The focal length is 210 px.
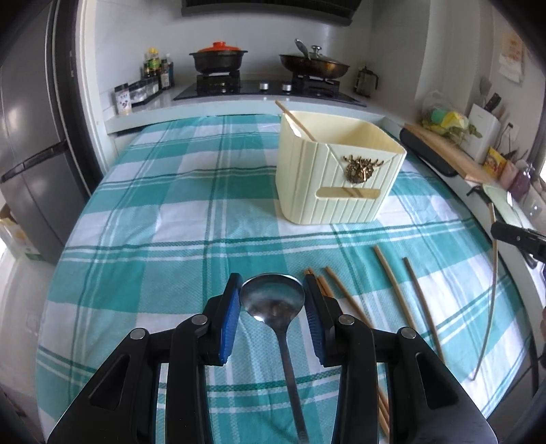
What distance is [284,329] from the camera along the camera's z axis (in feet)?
0.320

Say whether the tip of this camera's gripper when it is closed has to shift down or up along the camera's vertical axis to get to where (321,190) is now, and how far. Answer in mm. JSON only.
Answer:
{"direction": "up", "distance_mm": 80}

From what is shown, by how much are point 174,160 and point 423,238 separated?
507 millimetres

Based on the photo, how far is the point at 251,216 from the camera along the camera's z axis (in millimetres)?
299

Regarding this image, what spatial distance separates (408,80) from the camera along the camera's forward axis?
25.93 inches

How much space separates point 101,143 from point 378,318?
852mm

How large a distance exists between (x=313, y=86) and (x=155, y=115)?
25.52 inches

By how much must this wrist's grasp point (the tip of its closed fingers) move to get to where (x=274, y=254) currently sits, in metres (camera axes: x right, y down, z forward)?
(0.004, 0.000, 0.127)

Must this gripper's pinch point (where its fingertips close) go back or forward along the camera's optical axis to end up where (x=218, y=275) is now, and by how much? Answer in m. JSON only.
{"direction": "forward", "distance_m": 0.098}

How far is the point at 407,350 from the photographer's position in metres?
0.053

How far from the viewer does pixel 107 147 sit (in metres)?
0.534

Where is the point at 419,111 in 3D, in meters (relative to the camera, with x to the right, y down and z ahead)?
(0.698, -0.542, 0.700)

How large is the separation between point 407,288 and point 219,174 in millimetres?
355

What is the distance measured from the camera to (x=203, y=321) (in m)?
0.073

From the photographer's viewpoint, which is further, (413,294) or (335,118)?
(335,118)

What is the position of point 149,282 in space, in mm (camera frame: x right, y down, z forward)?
(-144, 66, 213)

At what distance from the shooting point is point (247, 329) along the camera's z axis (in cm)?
19.0

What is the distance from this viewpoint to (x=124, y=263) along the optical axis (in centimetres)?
22.4

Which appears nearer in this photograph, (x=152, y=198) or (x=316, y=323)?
(x=316, y=323)

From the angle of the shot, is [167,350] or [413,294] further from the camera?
[413,294]

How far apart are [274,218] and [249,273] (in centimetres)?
9.5

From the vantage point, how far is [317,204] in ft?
0.881

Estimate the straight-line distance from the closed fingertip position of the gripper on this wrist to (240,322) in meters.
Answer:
0.093

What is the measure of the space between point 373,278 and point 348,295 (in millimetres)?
50

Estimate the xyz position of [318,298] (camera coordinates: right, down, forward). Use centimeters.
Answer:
(2.1, 3.3, 9.1)

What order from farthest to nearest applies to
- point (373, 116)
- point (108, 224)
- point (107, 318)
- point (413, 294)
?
1. point (373, 116)
2. point (108, 224)
3. point (413, 294)
4. point (107, 318)

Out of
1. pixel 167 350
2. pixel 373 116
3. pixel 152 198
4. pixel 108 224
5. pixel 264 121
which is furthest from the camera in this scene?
pixel 373 116
